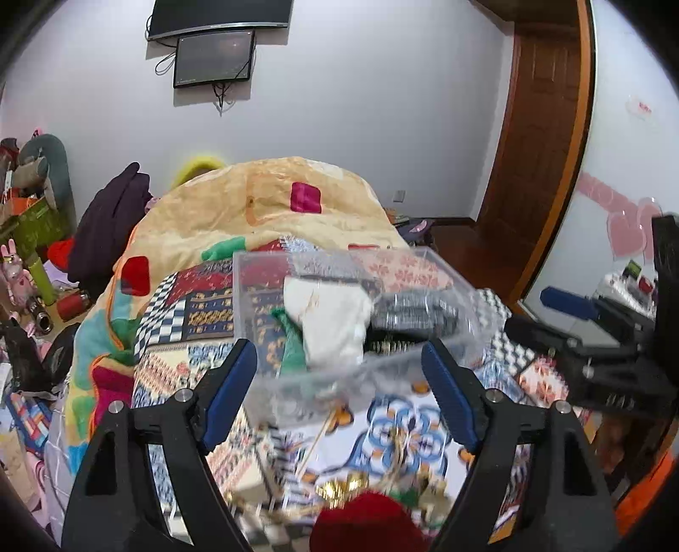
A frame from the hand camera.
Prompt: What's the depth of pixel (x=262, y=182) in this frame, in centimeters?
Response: I'd say 61.5 cm.

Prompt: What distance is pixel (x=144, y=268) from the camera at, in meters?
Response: Looks like 0.442 m.

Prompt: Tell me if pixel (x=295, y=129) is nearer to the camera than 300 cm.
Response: Yes.

